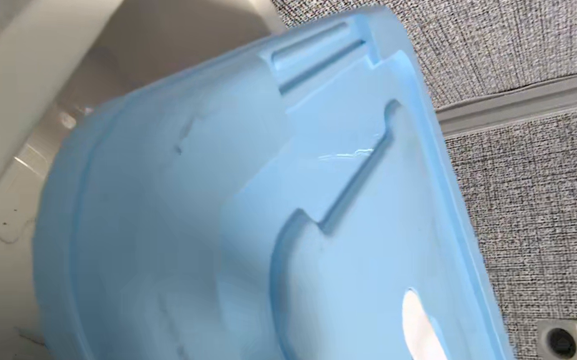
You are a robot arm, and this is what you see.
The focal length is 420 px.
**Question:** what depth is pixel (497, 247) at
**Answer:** Roughly 671 mm from the viewpoint.

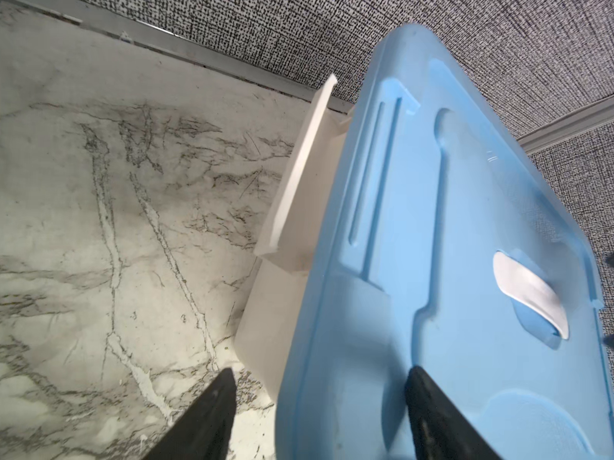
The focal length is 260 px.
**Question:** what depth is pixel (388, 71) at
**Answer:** Roughly 132 mm from the viewpoint.

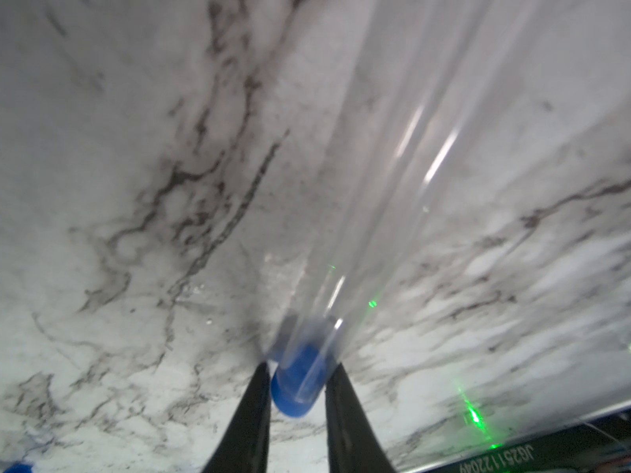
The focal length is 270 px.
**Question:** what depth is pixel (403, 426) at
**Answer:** Roughly 140 mm from the viewpoint.

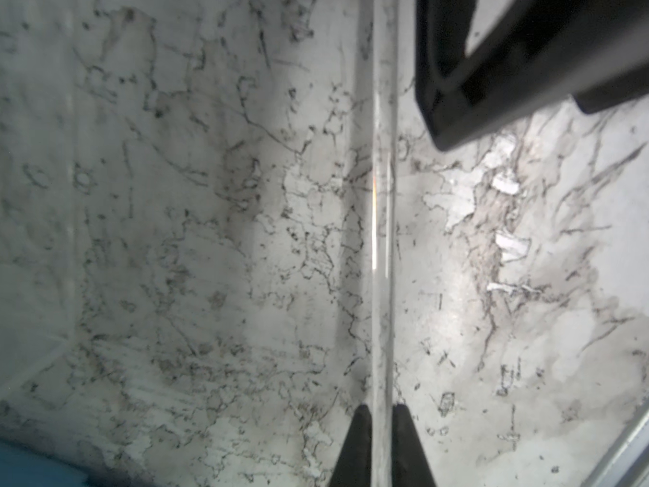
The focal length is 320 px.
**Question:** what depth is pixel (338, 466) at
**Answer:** Roughly 71 mm from the viewpoint.

